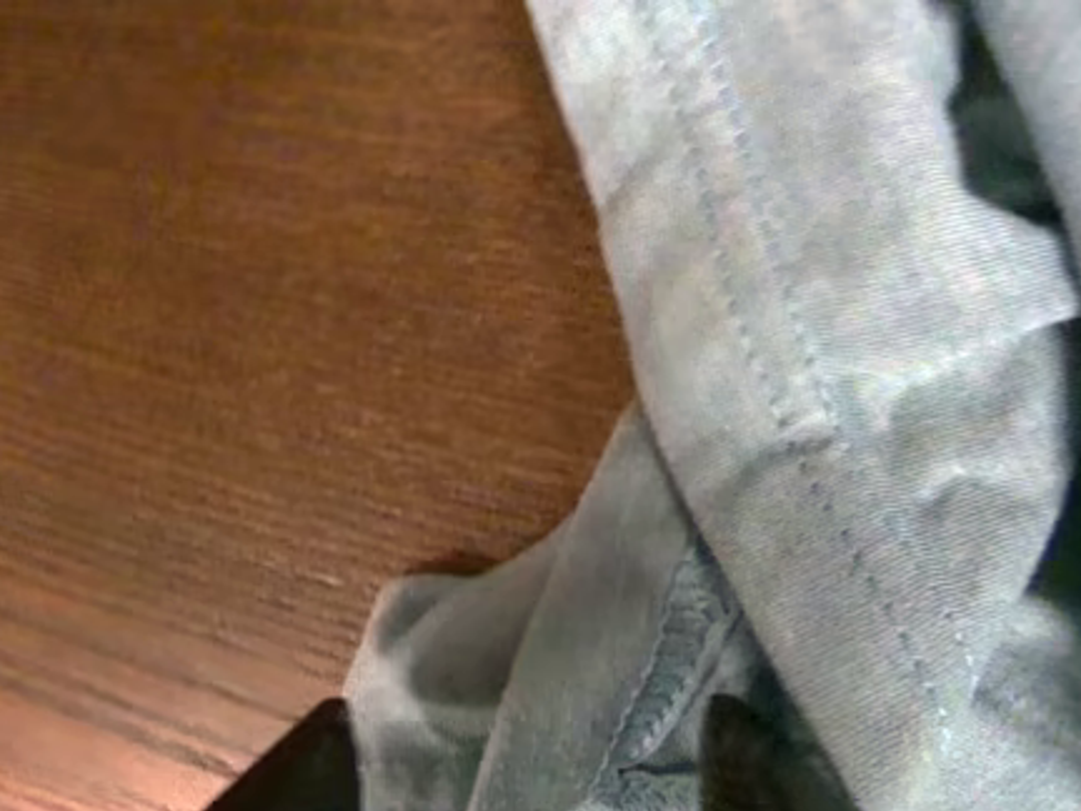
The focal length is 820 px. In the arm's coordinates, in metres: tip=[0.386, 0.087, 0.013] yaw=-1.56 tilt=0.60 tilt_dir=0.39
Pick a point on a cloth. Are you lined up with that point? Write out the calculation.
Cloth: at (947, 529)
Going straight down, the gripper lands at: (527, 740)
Offset right in the image ≈ 0.047 m
Offset up in the image ≈ 0.025 m
Image right, in the arm's axes = (cos(yaw), sin(yaw)) = (cos(-1.56), sin(-1.56)) = (0.011, -1.000)
Image up, in the arm's axes = (-sin(yaw), cos(yaw)) = (1.000, 0.011)
Move = offset right × image right + offset up × image up = 0.047 × (0.011, -1.000) + 0.025 × (1.000, 0.011) = (0.026, -0.047) m
Goal = tip + move = (0.386, 0.087) + (0.026, -0.047) = (0.412, 0.040) m
Distance to move = √(0.026² + (-0.047)²) = 0.054 m
Lined up (within 0.02 m)? 0.054 ≥ 0.02, so no
